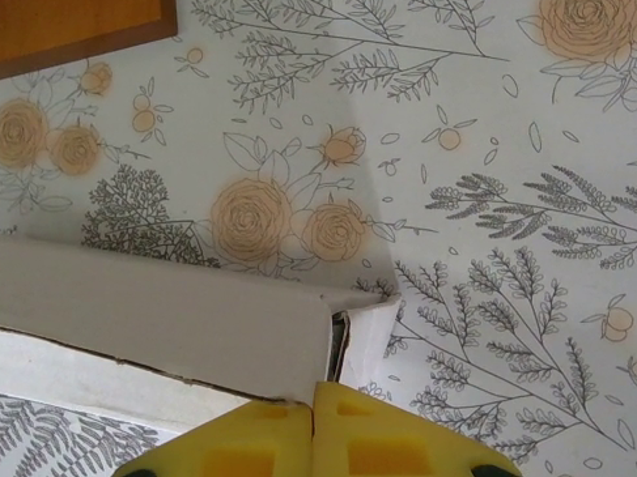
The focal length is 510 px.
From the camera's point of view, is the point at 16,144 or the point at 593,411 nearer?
the point at 593,411

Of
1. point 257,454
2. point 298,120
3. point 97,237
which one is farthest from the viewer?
point 97,237

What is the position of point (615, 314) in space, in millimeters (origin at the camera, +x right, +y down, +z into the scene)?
(118, 30, 206)

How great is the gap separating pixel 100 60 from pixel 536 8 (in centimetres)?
21.6

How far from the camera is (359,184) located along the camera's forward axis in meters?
0.231

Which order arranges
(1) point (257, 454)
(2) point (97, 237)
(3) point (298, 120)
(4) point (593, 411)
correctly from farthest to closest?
(2) point (97, 237)
(3) point (298, 120)
(4) point (593, 411)
(1) point (257, 454)

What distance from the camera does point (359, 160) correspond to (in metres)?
0.232

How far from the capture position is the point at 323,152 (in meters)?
0.235

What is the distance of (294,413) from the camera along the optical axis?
0.080 m

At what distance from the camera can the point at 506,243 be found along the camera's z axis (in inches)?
8.49

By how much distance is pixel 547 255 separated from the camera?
0.695 feet

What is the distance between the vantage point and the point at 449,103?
0.223 meters

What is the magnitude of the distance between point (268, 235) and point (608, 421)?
0.524 feet

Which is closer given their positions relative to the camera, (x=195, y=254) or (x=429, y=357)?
(x=429, y=357)

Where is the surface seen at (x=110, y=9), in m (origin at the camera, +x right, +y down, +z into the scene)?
(-0.103, -0.113, 0.244)

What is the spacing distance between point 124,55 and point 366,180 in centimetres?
14.6

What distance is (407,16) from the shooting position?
229 mm

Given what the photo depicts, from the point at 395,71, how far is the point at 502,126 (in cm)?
5.3

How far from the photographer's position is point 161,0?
0.240m

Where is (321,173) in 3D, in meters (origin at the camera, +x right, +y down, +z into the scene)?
(0.001, -0.030, 0.235)

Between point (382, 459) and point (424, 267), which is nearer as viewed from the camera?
point (382, 459)

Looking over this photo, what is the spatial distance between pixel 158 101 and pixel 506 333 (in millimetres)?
198

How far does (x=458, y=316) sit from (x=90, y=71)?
224 mm
